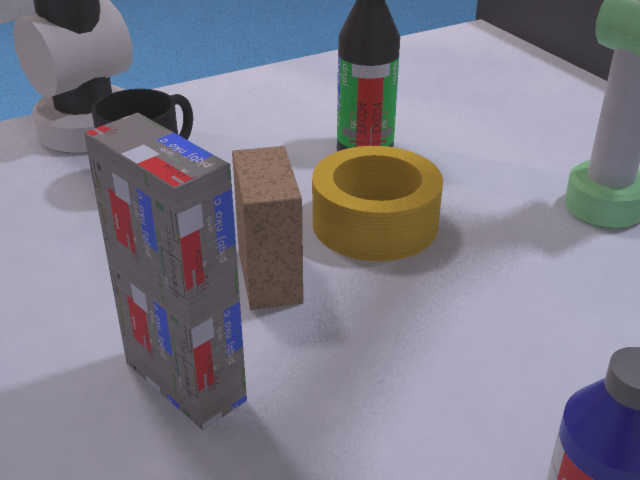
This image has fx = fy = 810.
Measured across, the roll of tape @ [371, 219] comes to 107 mm.
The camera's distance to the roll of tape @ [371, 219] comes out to 647 mm.
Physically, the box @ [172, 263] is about 197 mm in length.
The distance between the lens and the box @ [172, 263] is 452 mm.
